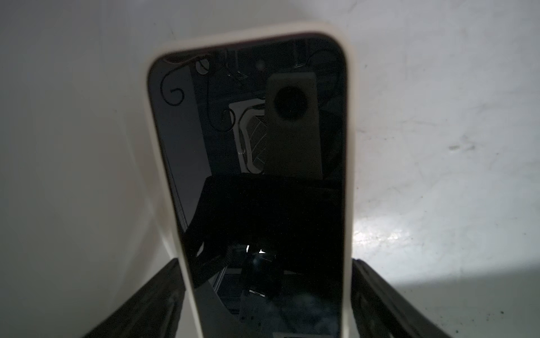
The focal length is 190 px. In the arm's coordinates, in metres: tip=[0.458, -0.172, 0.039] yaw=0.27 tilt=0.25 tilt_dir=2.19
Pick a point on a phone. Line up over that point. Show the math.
Phone: pixel (256, 245)
Where the gripper would land: (268, 256)
Error right in the image ≈ -0.007 m
Error up in the image ≈ 0.005 m
Image right, in the arm's axes = (cos(yaw), sin(yaw)) = (cos(0.27), sin(0.27)) = (0.964, 0.267)
Image up, in the arm's axes = (-sin(yaw), cos(yaw)) = (-0.267, 0.964)
Move = error right × image right + error up × image up = -0.007 × (0.964, 0.267) + 0.005 × (-0.267, 0.964) = (-0.008, 0.003) m
New position = tip + move = (0.458, -0.172) + (-0.008, 0.003) = (0.450, -0.169) m
Distance to move = √((-0.008)² + 0.003²) = 0.009 m
Lined up before moving (within 0.02 m)? 0.009 < 0.02, so yes
